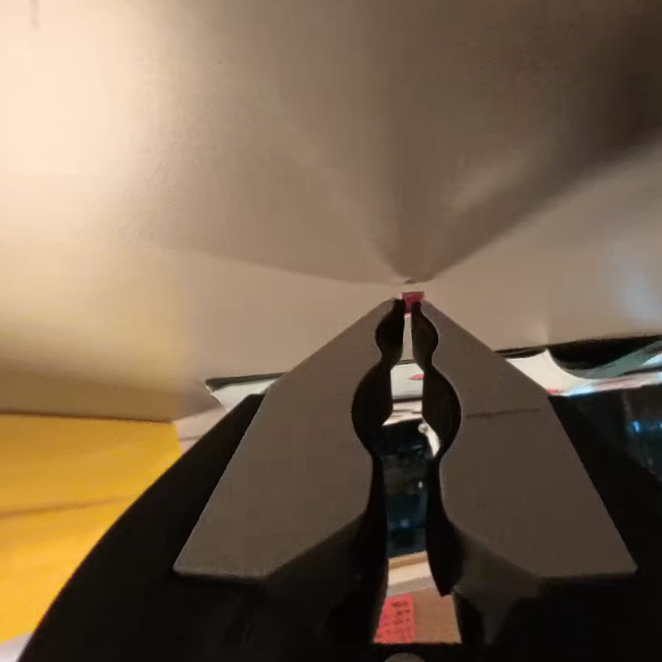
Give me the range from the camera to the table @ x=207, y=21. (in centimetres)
around 6.4 centimetres
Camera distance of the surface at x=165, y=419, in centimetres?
around 36.3 centimetres
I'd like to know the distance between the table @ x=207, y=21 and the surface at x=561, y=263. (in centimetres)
around 12.6 centimetres
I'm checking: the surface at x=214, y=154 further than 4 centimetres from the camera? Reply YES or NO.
YES
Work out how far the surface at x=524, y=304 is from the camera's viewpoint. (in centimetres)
around 18.9 centimetres
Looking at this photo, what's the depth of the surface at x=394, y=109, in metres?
around 0.079 metres
